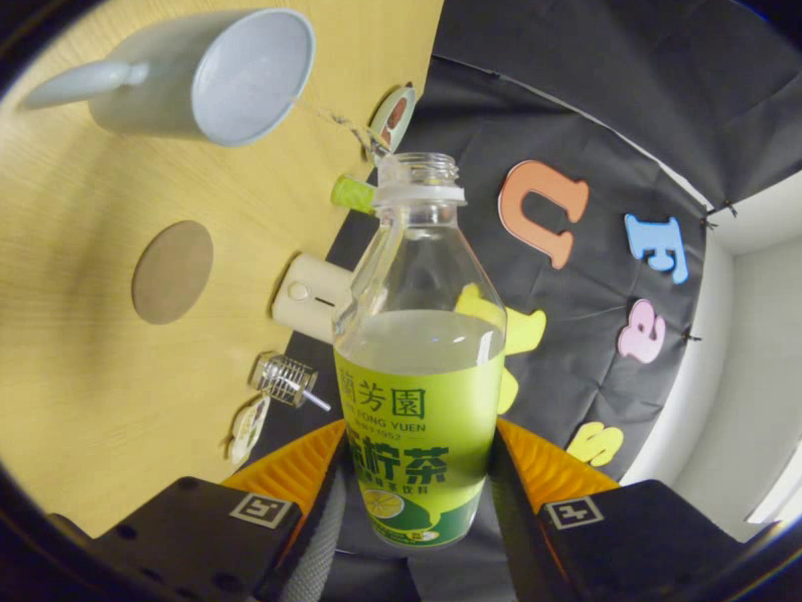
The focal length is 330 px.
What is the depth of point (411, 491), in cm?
9.6
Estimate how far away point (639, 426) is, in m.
0.965
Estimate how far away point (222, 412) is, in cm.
49.6
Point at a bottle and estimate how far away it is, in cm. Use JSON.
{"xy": [419, 344], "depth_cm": 9.0}
